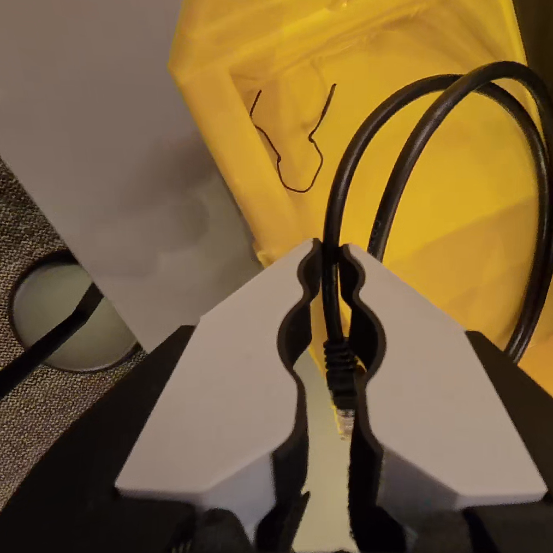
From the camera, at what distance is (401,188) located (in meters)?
0.131

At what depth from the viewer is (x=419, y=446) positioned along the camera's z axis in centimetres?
6.7

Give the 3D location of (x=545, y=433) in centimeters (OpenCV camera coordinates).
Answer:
(4.5, 2.6, 6.7)

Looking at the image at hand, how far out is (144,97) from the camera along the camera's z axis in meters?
0.187

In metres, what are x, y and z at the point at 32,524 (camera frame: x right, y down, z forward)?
(-0.032, 0.034, 0.063)

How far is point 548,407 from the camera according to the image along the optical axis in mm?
71

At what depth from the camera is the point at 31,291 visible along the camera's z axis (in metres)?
0.862

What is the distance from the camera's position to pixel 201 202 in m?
0.199

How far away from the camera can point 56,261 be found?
859mm

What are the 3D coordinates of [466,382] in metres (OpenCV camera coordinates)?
(0.036, 0.020, 0.077)

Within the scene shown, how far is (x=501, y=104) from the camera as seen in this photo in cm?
18.4

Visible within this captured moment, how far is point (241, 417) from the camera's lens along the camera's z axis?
0.248ft
